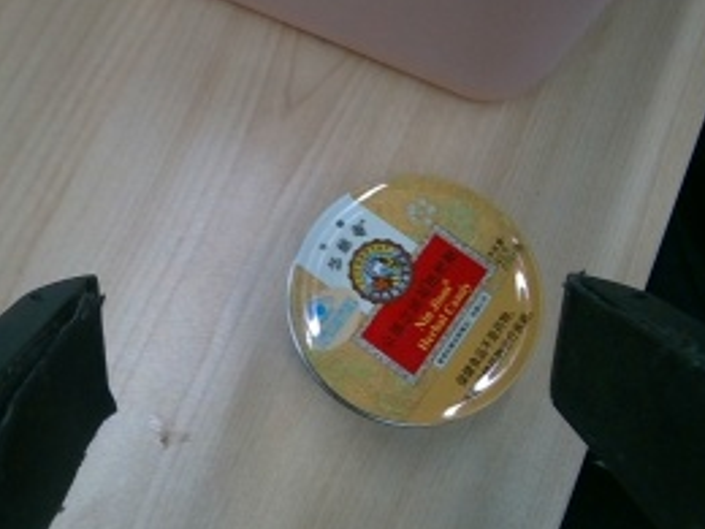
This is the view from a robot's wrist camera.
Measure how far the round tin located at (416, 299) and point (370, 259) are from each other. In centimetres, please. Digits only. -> 1.7
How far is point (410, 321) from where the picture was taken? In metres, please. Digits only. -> 0.166
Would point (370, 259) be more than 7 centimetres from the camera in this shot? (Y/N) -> Y.
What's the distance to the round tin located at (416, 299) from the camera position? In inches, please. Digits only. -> 6.6
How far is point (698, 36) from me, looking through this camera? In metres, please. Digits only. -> 0.221
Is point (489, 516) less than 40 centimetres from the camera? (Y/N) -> Y.
